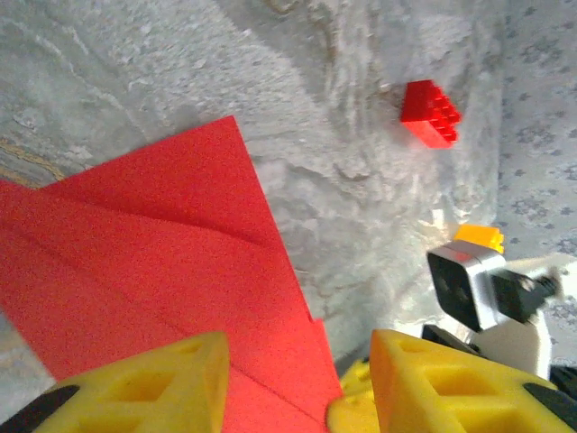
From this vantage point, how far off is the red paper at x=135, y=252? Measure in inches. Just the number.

4.9

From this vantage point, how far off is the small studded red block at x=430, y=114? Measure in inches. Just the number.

10.0

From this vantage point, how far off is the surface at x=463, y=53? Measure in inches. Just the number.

13.9

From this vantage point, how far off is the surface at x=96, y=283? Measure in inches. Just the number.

4.6

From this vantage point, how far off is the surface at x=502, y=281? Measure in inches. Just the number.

6.8

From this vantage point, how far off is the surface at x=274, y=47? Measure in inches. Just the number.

6.5

